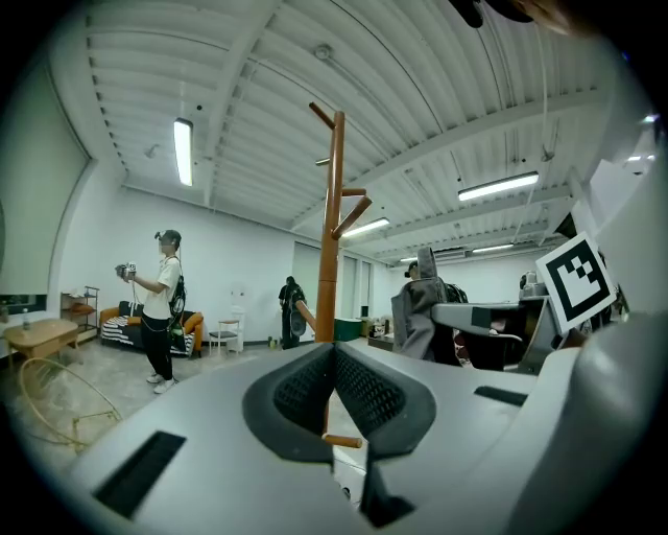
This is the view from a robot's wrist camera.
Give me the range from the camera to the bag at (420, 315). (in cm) 19.2
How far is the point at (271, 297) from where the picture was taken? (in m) 4.321
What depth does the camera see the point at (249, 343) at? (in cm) 376.6
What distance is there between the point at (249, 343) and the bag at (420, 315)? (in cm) 478.0
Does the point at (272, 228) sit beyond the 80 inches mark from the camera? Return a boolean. true
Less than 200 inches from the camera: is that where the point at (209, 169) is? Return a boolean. true
